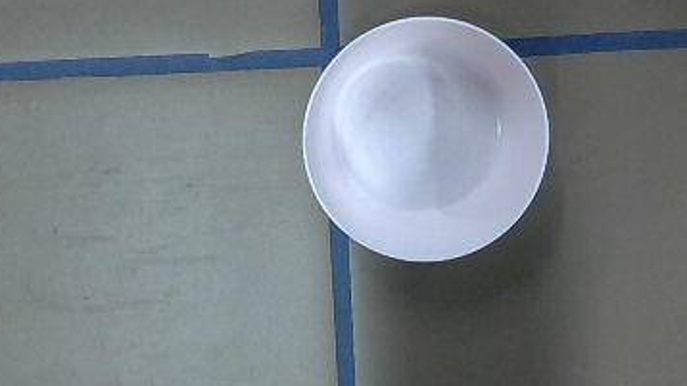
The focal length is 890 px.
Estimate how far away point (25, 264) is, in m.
0.480
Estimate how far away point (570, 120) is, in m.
0.478
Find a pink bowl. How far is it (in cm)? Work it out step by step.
Location: (425, 141)
Edge pixels: (302, 140), (549, 140)
Apparent size = 549 - 302 = 247 px
Real size ≈ 12.2 cm
Distance = focal length * real size / apparent size = 890 * 12.2 / 247 = 44.0 cm
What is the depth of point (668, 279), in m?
0.490
